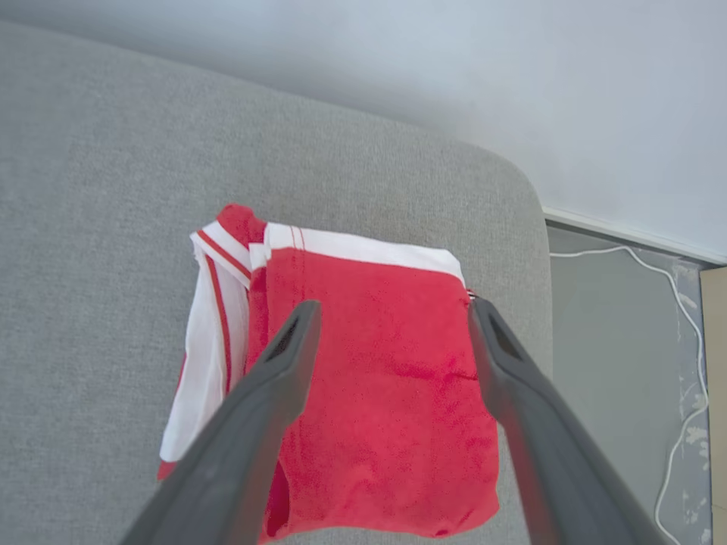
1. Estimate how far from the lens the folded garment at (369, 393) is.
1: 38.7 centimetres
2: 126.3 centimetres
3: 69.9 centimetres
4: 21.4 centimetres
4
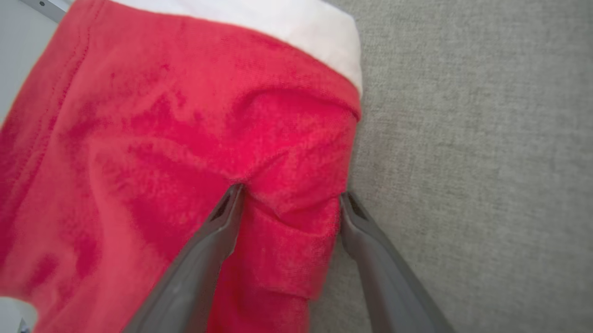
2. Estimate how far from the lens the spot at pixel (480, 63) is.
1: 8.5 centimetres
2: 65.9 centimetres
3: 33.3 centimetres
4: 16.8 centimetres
1
